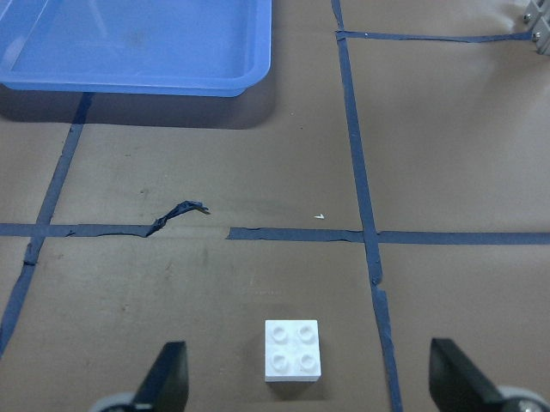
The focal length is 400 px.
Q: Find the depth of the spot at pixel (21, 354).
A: Approximately 240 mm.
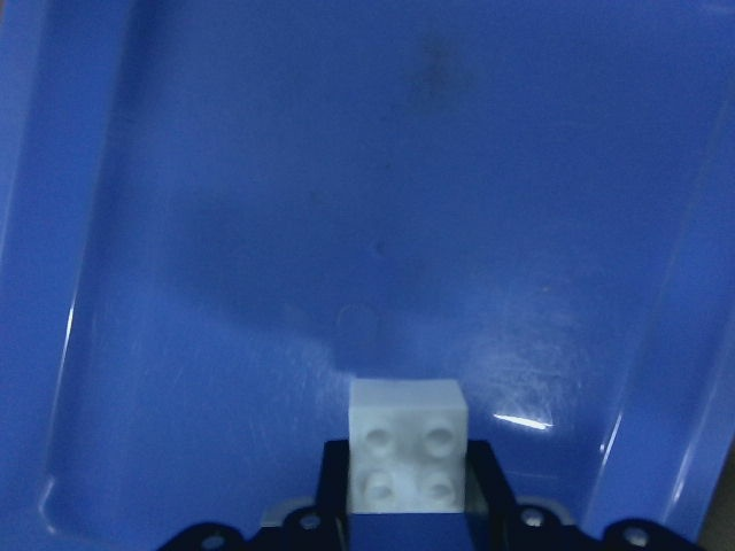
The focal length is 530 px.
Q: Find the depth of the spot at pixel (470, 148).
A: Approximately 191 mm.
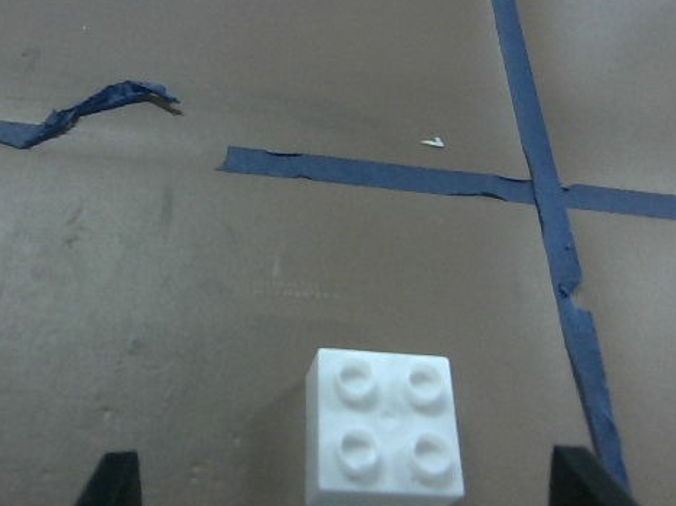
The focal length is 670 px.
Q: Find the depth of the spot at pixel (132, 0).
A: Approximately 236 mm.
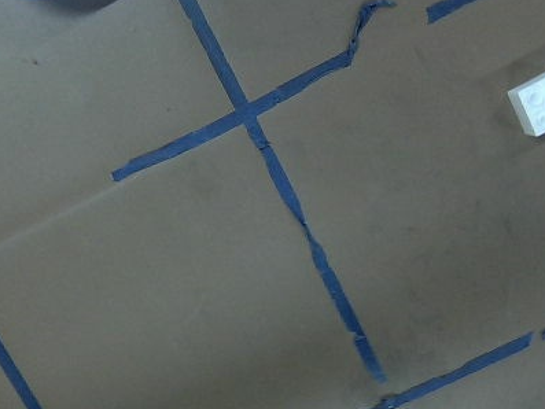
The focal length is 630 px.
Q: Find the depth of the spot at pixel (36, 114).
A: Approximately 429 mm.
